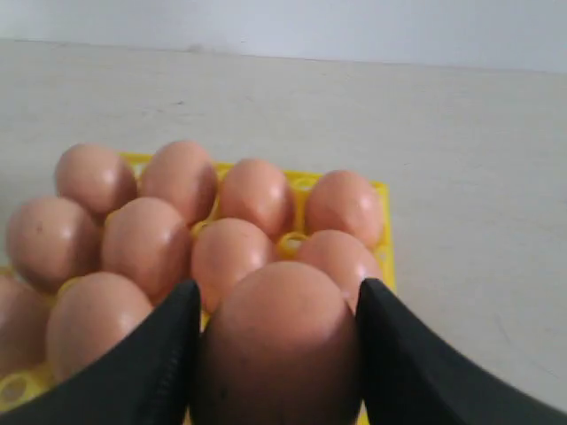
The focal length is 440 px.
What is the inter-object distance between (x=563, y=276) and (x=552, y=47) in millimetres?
301

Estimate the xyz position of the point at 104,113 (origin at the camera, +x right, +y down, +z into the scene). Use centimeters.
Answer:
(-16.9, -7.6, 41.8)

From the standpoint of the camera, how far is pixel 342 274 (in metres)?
0.180

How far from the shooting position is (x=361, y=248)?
0.641 feet

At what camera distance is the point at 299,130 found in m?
0.401

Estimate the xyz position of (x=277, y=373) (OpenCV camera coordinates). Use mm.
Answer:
(-1, 35, 87)

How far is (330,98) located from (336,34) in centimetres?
8.9

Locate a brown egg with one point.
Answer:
(279, 346)

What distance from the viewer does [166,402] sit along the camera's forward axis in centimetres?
8.6

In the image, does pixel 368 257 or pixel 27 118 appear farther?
pixel 27 118

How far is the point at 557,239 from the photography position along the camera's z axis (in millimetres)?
295

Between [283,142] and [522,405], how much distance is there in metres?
0.331

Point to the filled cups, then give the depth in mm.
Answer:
[145,243], 196 mm

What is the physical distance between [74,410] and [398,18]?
0.482 metres

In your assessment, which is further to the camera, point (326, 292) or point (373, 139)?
point (373, 139)

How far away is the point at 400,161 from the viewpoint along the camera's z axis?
1.197 ft

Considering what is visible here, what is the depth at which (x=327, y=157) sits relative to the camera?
0.369 metres

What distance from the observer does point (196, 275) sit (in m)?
0.194

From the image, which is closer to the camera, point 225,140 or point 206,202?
point 206,202
